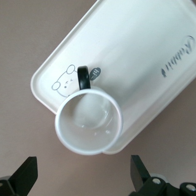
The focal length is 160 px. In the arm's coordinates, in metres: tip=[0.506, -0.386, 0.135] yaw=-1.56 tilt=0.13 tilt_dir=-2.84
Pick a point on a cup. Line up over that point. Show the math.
Cup: at (88, 123)
Where the gripper would land: (86, 115)
Offset right in the image ≈ 0.004 m
Offset up in the image ≈ -0.016 m
Image right, in the arm's axes = (cos(yaw), sin(yaw)) = (cos(-1.56), sin(-1.56)) = (0.011, -1.000)
Image up, in the arm's axes = (-sin(yaw), cos(yaw)) = (1.000, 0.011)
Move = offset right * image right + offset up * image up = 0.004 * (0.011, -1.000) + (-0.016) * (1.000, 0.011) = (-0.016, -0.004) m
Target = tip + move = (0.506, -0.386) + (-0.016, -0.004) = (0.490, -0.390) m
Length of the move = sqrt((-0.016)^2 + (-0.004)^2) = 0.016 m
Lined up before moving (within 0.02 m)? 0.016 < 0.02, so yes
